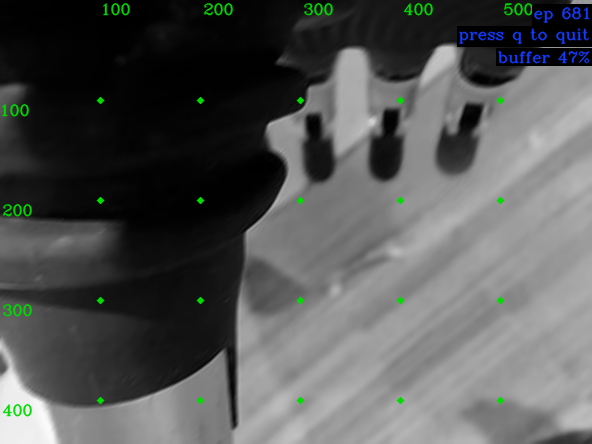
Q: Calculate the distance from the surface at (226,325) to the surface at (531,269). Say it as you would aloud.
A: twenty-two inches
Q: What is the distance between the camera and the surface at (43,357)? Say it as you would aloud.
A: three inches
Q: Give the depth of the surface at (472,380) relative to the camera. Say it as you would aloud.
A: twenty-one inches
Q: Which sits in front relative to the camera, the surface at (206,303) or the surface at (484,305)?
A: the surface at (206,303)
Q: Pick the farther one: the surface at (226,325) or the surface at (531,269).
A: the surface at (531,269)
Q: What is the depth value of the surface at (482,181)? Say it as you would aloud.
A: twenty-four inches
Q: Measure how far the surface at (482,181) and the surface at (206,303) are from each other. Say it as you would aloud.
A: twenty-four inches
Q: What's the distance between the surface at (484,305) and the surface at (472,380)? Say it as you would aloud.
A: four inches
